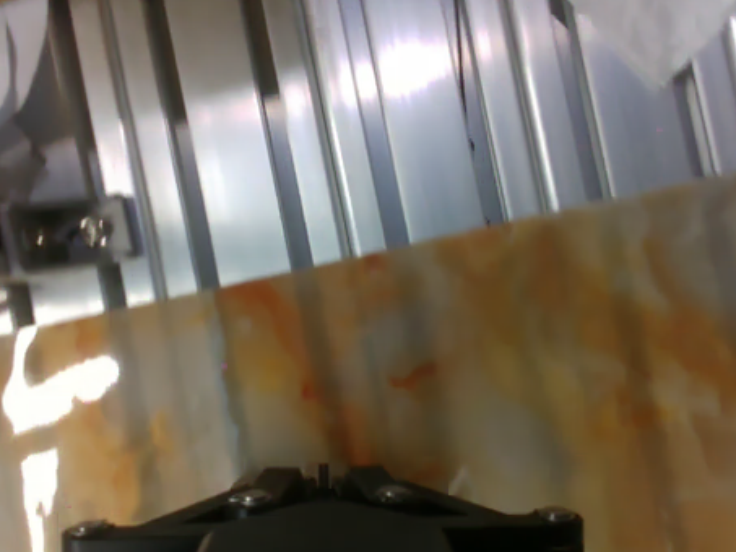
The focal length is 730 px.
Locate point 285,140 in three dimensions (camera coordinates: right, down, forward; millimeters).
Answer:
(-34, -55, 299)

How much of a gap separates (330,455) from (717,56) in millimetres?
216

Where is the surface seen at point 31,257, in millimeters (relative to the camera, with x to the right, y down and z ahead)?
(-127, -7, 273)

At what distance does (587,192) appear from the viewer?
0.955 ft

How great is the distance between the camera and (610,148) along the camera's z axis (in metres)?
0.291

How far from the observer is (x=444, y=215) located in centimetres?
29.4

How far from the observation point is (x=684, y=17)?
28.9 cm

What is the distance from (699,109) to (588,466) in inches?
5.67

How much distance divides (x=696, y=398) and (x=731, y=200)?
77 millimetres

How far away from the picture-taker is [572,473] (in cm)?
29.0

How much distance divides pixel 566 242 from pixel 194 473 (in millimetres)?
176

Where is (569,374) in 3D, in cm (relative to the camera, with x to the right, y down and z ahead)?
(7.8, 3.8, 29.0)

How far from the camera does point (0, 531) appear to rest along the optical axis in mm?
302

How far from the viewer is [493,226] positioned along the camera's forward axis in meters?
0.292

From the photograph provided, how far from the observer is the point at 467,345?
292 millimetres

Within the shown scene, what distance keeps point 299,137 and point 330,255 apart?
5.0cm

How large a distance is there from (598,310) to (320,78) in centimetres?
14.4

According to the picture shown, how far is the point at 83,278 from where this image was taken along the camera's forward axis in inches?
11.88
